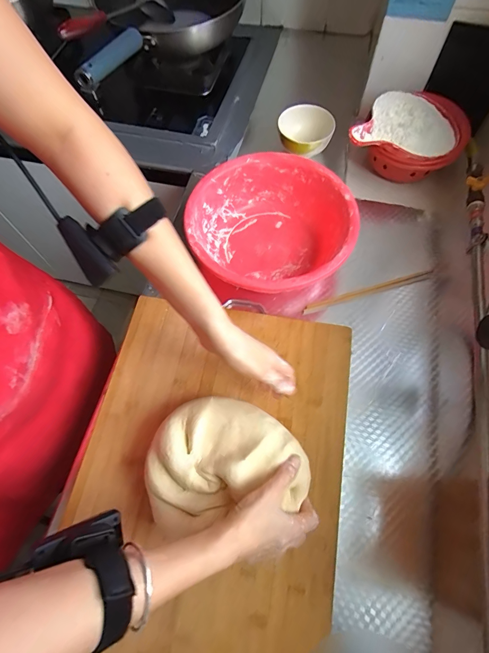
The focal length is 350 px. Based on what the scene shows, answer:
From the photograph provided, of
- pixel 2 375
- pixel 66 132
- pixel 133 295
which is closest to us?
pixel 66 132

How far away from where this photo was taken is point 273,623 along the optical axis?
0.40 m

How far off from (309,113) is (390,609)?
2.724ft

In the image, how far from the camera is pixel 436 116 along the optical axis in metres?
0.69

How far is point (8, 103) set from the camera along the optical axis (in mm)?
263

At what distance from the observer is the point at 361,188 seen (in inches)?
29.50

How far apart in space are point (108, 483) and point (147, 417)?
9.6 cm

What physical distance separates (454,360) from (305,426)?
0.920ft

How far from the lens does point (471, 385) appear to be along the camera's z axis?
1.739ft

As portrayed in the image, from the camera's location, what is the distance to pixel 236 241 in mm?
641

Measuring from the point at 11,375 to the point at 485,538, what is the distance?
579 mm

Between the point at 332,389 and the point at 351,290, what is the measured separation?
0.19m

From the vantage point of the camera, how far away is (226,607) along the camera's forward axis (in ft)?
1.34

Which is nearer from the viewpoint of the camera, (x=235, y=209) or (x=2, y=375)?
(x=2, y=375)

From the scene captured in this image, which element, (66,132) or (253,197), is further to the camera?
(253,197)

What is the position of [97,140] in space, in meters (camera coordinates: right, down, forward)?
(-0.123, -0.155, 0.293)

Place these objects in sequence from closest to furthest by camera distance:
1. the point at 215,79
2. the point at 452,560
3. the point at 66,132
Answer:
1. the point at 66,132
2. the point at 452,560
3. the point at 215,79

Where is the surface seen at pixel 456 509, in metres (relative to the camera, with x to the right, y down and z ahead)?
(0.314, 0.270, 0.518)

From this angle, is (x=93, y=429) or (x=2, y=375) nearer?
(x=2, y=375)

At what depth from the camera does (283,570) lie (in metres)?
0.42

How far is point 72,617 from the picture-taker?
0.725 feet

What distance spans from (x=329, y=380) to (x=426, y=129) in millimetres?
511

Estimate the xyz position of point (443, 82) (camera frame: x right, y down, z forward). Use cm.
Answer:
(42.4, -51.9, 74.7)
